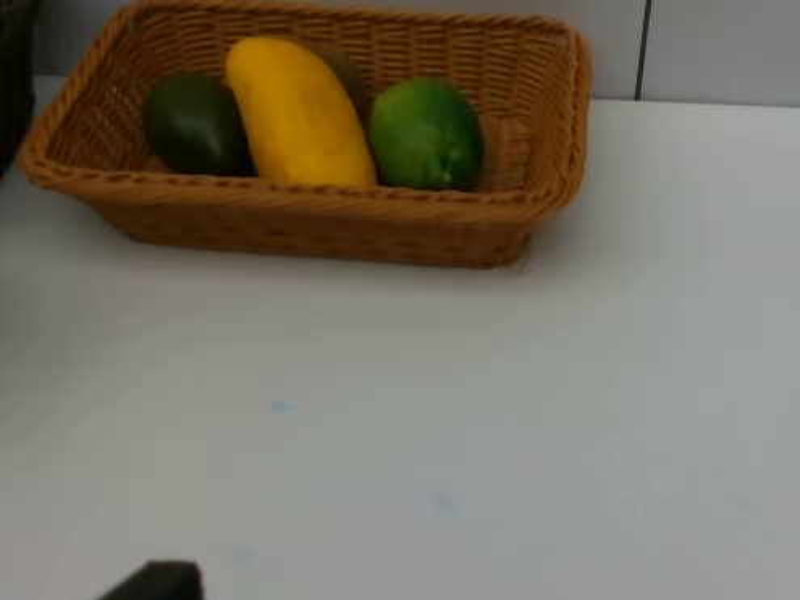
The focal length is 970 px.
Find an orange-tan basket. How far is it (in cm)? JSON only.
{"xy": [325, 228], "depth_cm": 51.4}
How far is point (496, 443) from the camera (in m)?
0.459
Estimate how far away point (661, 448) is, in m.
0.459
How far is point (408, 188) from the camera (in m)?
0.532
